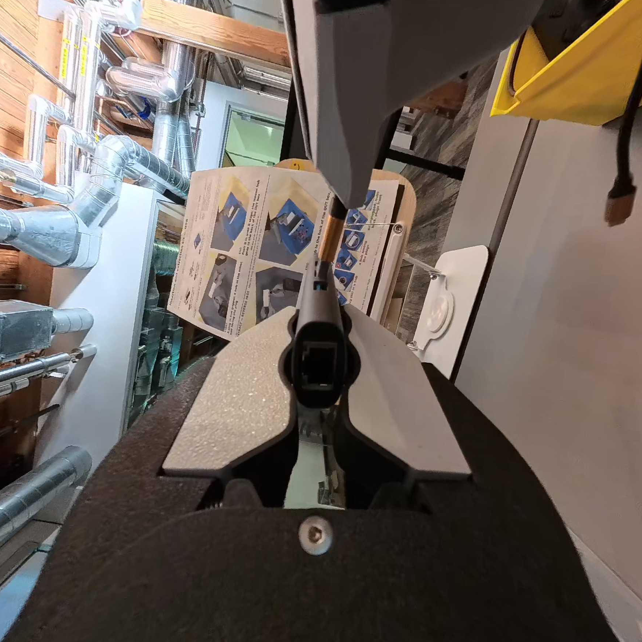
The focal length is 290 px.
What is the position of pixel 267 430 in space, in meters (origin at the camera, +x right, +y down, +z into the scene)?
(-0.013, 0.027, 0.071)

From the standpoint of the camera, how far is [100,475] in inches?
2.36

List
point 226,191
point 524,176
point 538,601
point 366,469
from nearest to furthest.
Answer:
point 538,601 → point 366,469 → point 524,176 → point 226,191

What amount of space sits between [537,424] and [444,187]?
2.70 m

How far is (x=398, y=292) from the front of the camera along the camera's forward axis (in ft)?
10.30

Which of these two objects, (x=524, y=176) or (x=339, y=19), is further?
(x=524, y=176)

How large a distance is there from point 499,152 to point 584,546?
0.49 meters

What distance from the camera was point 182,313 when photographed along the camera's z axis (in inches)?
22.63

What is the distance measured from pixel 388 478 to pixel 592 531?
257 mm

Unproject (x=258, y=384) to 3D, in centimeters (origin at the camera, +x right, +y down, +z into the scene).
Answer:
(-1.8, 1.8, 8.4)

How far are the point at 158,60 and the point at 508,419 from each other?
165.26 inches

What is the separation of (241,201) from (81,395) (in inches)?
126.90

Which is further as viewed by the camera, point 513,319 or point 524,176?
point 524,176

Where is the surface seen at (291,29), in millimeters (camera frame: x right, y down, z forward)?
(-9, -85, 89)

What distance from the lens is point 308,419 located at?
4.56 meters

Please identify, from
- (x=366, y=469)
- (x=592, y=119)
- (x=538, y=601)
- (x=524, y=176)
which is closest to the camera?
(x=538, y=601)

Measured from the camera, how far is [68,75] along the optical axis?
227.8cm

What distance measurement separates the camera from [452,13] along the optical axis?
0.225ft

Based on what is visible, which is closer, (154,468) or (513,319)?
(154,468)

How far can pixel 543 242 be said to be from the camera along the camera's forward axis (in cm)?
32.4

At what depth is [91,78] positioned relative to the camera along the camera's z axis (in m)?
2.22

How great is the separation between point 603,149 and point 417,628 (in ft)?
1.31

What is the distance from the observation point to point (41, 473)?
241.7cm
